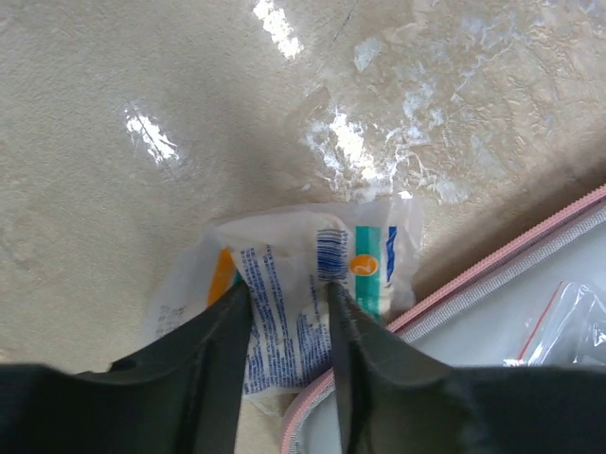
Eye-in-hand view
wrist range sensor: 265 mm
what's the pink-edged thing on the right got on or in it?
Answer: there's a clear plastic bag with a red line on it.
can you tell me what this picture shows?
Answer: a dark gripper is over a crinkly pale packet with blue print on a shiny, worn beige surface, next to a grey item with a pink edge.
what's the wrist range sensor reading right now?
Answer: the wrist range sensor reads 265 mm.
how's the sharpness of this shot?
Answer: a bit soft and blurry
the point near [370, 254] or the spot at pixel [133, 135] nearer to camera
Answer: spot at pixel [133, 135]
